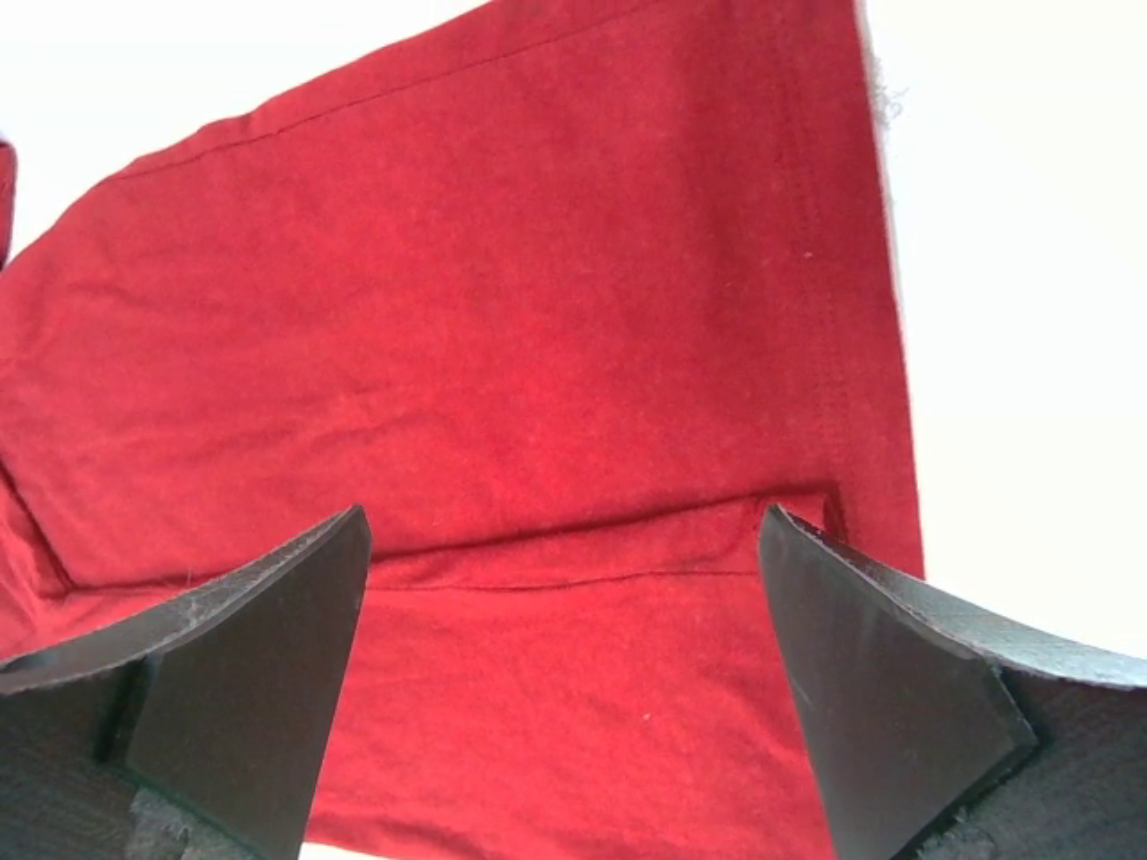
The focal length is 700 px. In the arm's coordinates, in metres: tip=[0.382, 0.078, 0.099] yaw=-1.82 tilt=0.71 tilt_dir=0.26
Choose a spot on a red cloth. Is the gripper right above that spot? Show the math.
Red cloth: pixel (531, 287)
Spot straight below the gripper: (664, 433)
Error right in the picture ≈ -0.044 m
Error up in the picture ≈ 0.044 m
Picture right, in the arm's axes = (cos(yaw), sin(yaw)) = (cos(-1.82), sin(-1.82)) = (-0.247, -0.969)
Picture up, in the arm's axes = (-sin(yaw), cos(yaw)) = (0.969, -0.247)
Move = error right * picture right + error up * picture up = -0.044 * (-0.247, -0.969) + 0.044 * (0.969, -0.247) = (0.054, 0.032) m
New position = tip + move = (0.382, 0.078) + (0.054, 0.032) = (0.436, 0.110) m
Length of the move = sqrt(0.054^2 + 0.032^2) = 0.063 m
Lined up (within 0.02 m)? 0.063 >= 0.02, so no
